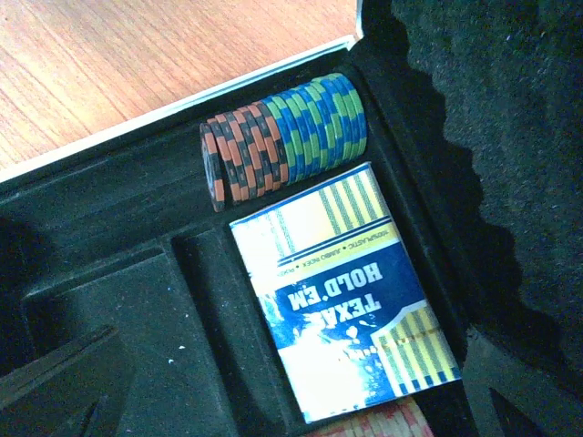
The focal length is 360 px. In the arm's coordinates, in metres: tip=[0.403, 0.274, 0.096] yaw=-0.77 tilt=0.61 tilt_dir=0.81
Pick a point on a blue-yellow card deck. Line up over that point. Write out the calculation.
Blue-yellow card deck: pixel (359, 339)
Spot straight below the gripper: (296, 320)
Offset right in the picture ~ 0.024 m
Offset up in the picture ~ -0.006 m
Picture right, in the arm's axes = (cos(yaw), sin(yaw)) = (cos(-0.77), sin(-0.77)) = (0.718, -0.696)
Picture up, in the arm's axes = (-sin(yaw), cos(yaw)) = (0.696, 0.718)
Move = offset right * picture right + offset up * picture up = 0.024 * (0.718, -0.696) + (-0.006) * (0.696, 0.718) = (0.013, -0.021) m
Target = tip + move = (0.403, 0.274) + (0.013, -0.021) = (0.416, 0.253) m
Distance to move = sqrt(0.013**2 + (-0.021)**2) = 0.025 m
Lined up already (within 0.02 m)? 0.025 >= 0.02, so no
